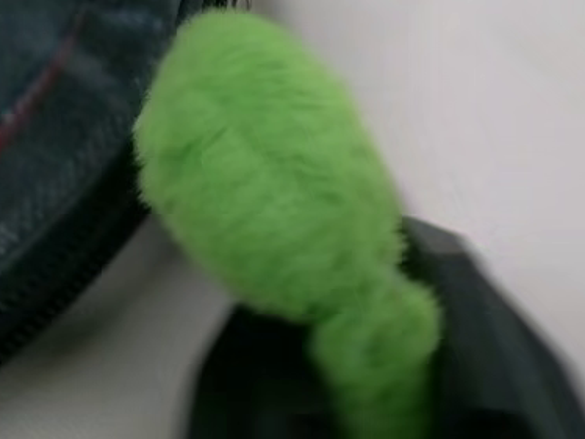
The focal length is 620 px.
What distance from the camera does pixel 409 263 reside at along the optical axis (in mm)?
75

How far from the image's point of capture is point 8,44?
9.9cm

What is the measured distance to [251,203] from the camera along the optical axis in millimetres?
62

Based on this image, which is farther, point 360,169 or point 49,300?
point 49,300

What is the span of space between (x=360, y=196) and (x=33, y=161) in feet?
0.178

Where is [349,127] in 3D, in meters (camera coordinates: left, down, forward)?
(-0.006, -0.010, 0.068)

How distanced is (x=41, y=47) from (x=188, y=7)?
2.5cm

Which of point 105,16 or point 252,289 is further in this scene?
point 105,16

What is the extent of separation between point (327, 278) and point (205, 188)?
1.6cm

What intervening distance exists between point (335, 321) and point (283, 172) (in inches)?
0.63

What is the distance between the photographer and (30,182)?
0.091 metres

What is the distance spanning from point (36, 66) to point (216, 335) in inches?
2.28

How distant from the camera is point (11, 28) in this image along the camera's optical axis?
100mm

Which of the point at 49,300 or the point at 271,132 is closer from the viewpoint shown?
the point at 271,132

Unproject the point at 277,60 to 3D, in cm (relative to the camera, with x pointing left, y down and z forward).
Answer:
(0.2, -1.8, 6.9)

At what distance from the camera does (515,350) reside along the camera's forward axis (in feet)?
0.207

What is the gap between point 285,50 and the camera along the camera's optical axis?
71 mm

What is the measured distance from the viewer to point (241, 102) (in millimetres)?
66

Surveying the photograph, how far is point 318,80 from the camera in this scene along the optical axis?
0.230 ft

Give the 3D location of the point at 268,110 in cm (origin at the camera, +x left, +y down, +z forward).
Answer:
(0.3, -1.2, 6.6)
